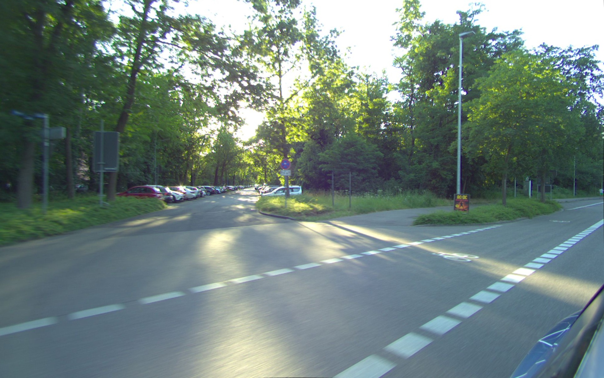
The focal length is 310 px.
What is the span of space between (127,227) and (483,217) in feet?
48.6

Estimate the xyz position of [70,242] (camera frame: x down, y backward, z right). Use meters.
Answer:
(1.54, -8.83, -6.44)

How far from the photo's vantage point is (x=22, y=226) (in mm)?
9370

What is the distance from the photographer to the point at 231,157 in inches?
2827

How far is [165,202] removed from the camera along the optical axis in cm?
2365

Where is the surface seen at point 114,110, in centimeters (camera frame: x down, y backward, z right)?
(-404, -1743, -1025)

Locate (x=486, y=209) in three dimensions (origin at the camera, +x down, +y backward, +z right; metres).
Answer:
(1.18, -15.70, 9.49)

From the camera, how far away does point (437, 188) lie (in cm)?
2876

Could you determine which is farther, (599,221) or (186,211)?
(186,211)

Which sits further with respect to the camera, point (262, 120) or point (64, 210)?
point (262, 120)

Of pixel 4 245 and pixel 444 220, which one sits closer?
pixel 4 245

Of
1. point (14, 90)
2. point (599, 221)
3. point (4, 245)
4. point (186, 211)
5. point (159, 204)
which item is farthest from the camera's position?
point (159, 204)

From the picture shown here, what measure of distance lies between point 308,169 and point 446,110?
1596 cm

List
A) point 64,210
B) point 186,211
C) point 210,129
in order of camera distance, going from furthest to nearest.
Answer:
point 210,129 > point 186,211 > point 64,210

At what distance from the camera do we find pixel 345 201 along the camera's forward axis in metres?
20.3

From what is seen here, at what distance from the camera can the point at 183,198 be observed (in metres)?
33.0

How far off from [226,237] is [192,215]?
7992 mm

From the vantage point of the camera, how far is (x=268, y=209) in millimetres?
19272

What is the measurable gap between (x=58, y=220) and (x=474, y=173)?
34761 millimetres

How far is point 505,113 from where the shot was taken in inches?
637

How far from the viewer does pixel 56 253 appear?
7.33m

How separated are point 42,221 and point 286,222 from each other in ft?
28.4

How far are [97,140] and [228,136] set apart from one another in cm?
4898
